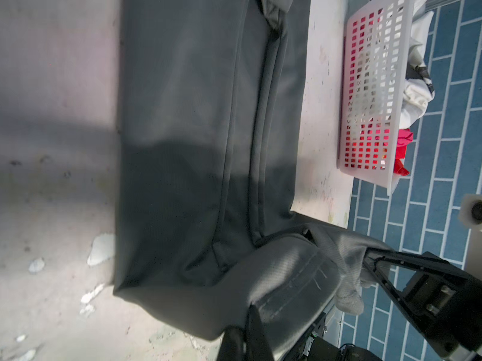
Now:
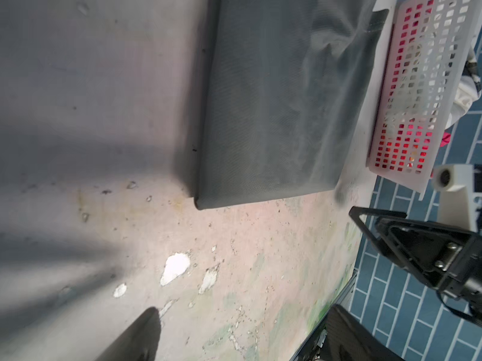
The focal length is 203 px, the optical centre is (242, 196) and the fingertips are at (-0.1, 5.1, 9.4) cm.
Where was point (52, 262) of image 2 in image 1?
out of view
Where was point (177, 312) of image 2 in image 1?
[112, 297]
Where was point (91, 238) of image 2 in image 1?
out of view
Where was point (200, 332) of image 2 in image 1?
[144, 322]
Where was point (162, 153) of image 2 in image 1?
[80, 132]
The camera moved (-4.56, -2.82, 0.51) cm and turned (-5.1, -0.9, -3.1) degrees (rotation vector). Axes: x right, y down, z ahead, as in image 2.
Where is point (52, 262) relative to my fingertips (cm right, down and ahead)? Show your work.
Match in image 1: out of view, so can't triangulate
Estimated depth ≈ 8.4 cm
Right of the camera ≈ -7.9 cm
Down from the camera ≈ 2.5 cm
From the fingertips = (right, down, depth) - fingertips = (-7.9, 2.5, 8.4) - (-0.1, 5.1, 9.4) = (-7.8, -2.6, -1.0) cm
Between the fingers? no
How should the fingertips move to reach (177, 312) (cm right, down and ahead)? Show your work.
Match in image 1: (112, 297)
Lens distortion: small
With the camera's turn undone = (112, 297) rotated by (5.1, 0.9, 3.1) degrees = (117, 268)
Shift in x = 117 - 177 = -60 px
Pixels from centre = 117 - 242 = -125 px
Depth = (focal length · move right - pixels from centre · move ahead) / shift = (203 · (-4.56) - (-125) · 0.51) / (-60) = (-925.68 - (-63.75)) / (-60) = -861.93 / (-60) = 14.4 cm
Right of the camera ≈ -4.6 cm
Down from the camera ≈ 7.7 cm
From the fingertips = (right, down, depth) - fingertips = (-4.6, 7.7, 14.4) - (-0.1, 5.1, 9.4) = (-4.5, 2.6, 5.0) cm
Between the fingers? no
